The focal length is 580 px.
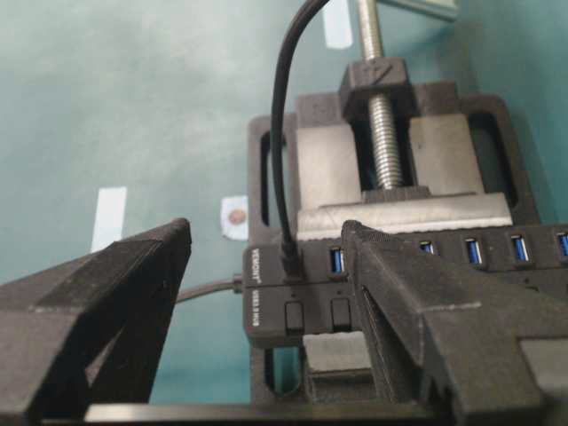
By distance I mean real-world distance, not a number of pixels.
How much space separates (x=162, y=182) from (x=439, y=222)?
176mm

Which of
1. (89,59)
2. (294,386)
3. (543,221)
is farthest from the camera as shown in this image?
(89,59)

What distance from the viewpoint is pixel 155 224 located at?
0.347m

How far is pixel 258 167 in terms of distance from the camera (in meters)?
0.350

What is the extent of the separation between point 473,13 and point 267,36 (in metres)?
0.146

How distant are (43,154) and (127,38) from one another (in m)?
0.110

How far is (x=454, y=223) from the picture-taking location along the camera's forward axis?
26.9 cm

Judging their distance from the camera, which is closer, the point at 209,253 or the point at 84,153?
the point at 209,253

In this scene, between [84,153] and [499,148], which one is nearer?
[499,148]

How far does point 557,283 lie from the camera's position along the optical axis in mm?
250

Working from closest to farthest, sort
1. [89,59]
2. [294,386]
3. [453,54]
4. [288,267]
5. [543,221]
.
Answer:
[288,267] → [294,386] → [543,221] → [453,54] → [89,59]

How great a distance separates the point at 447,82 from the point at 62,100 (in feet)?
0.851

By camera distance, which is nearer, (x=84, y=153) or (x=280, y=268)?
(x=280, y=268)

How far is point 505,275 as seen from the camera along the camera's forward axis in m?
0.254

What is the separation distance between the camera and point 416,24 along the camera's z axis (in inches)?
15.95

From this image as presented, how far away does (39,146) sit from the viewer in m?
0.386

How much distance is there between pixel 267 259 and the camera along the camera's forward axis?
0.876 feet

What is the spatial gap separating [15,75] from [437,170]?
0.309m

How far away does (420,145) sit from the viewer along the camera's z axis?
32.2 centimetres

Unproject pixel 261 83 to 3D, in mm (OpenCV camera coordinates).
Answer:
(-13, -92, 393)

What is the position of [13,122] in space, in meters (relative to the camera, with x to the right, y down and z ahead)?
(-0.185, -0.068, 0.399)

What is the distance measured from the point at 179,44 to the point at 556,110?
0.259 meters

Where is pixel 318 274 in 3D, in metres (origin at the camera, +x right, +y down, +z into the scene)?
(0.017, 0.025, 0.262)
